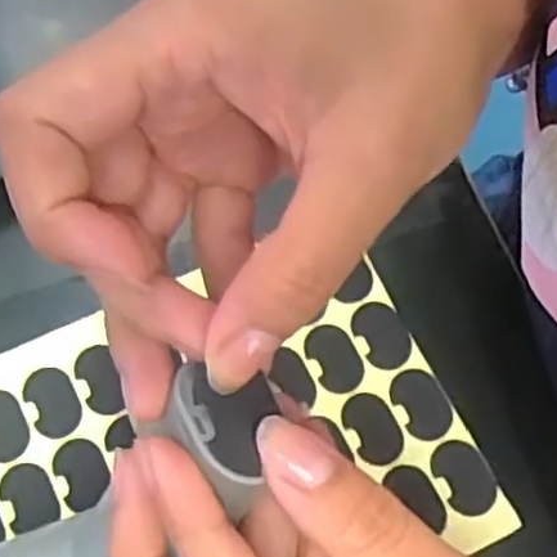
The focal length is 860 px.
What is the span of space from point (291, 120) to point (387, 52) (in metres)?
0.024

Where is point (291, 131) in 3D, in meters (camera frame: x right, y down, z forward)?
(0.003, -0.030, 0.177)

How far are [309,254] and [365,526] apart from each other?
0.184 feet

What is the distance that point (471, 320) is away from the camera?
354 millimetres

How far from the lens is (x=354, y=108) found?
6.80 inches

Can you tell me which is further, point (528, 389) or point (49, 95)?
point (528, 389)

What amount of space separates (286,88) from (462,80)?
0.038 meters

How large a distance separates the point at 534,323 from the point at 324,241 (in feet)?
0.676

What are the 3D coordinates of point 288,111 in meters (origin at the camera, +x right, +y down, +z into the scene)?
(0.002, -0.034, 0.175)

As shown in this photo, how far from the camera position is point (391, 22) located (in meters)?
0.178

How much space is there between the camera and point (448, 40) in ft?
0.595

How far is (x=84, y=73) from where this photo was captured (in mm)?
162

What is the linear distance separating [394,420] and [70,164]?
0.216 m

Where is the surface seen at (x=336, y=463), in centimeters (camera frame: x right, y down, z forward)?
(1.2, 3.9, 18.1)

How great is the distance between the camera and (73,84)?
161 millimetres

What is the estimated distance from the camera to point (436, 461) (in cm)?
33.8

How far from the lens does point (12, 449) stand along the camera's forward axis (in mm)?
335

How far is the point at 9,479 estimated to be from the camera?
331 mm

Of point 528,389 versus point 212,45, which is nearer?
point 212,45
